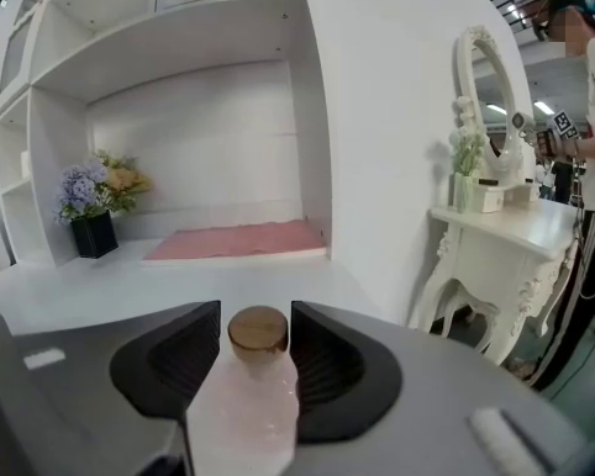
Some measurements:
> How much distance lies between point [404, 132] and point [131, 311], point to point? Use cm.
84.2 centimetres
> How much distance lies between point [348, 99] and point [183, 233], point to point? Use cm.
64.2 centimetres
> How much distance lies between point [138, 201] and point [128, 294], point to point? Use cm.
37.1 centimetres
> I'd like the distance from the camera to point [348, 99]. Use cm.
47.8 centimetres
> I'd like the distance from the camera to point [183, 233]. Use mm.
478 millimetres
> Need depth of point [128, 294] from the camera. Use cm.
24.0 centimetres
